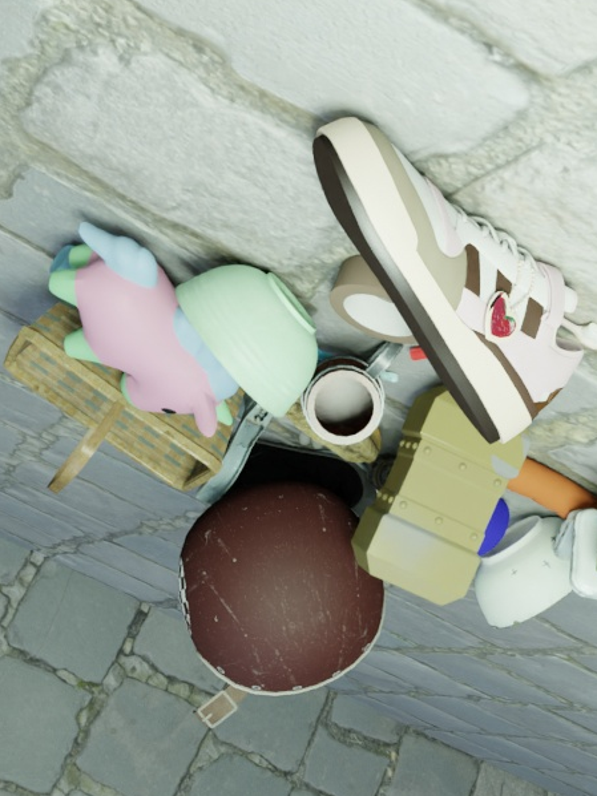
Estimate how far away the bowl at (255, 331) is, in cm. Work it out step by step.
Edge pixels: (198, 274), (298, 399)
Physical size parallel to the image plane: about 14.2 cm
Size in the image = sqrt((298 - 198)^2 + (399 - 274)^2) = 160 px
Focal length: about 1220 px
Depth = focal length * physical size / size in the image = 1220 * 14.2 / 160 = 108.3 cm
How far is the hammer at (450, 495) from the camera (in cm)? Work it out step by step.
Edge pixels: (451, 394), (370, 574)
Physical size parallel to the image plane: about 20.6 cm
Size in the image = sqrt((451 - 370)^2 + (574 - 394)^2) = 197 px
Depth = focal length * physical size / size in the image = 1220 * 20.6 / 197 = 127.6 cm
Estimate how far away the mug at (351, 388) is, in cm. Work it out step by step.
Edge pixels: (401, 346), (316, 440)
Physical size parallel to the image plane: about 11.8 cm
Size in the image = sqrt((401 - 316)^2 + (440 - 346)^2) = 127 px
Depth = focal length * physical size / size in the image = 1220 * 11.8 / 127 = 113.4 cm
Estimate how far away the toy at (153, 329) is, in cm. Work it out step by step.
Edge pixels: (78, 227), (212, 435)
Physical size parallel to the image plane: about 23.4 cm
Size in the image = sqrt((212 - 78)^2 + (435 - 227)^2) = 247 px
Depth = focal length * physical size / size in the image = 1220 * 23.4 / 247 = 115.6 cm
